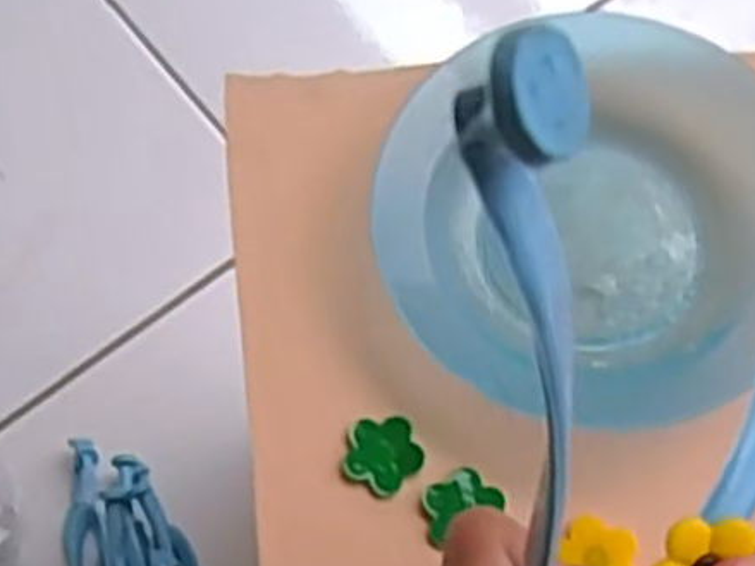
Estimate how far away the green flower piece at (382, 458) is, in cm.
34.4
